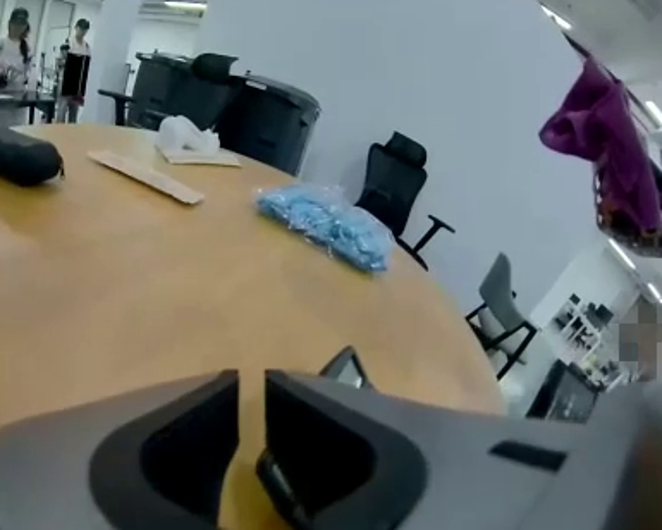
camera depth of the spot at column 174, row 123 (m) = 0.44
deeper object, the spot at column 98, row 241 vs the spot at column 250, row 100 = spot at column 250, row 100
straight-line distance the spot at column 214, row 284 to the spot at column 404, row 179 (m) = 1.91
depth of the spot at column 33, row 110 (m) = 0.96
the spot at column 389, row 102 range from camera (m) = 1.82
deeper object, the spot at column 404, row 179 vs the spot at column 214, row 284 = spot at column 404, row 179
